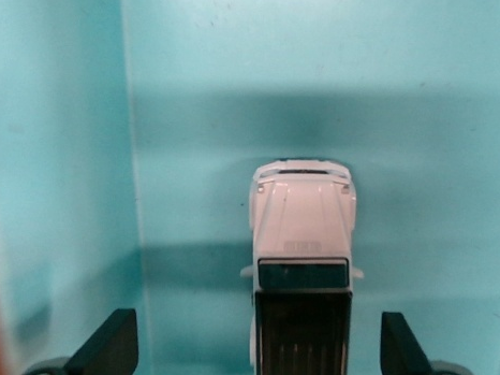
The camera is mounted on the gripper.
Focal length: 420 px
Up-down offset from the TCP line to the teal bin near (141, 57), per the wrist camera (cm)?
In the tool frame, the up-or-down offset from the tool line to the teal bin is 11.0 centimeters up.

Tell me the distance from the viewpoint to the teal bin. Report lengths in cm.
The teal bin lies at roughly 20.1 centimeters from the camera.

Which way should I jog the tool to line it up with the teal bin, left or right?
The teal bin lies to the gripper's left.

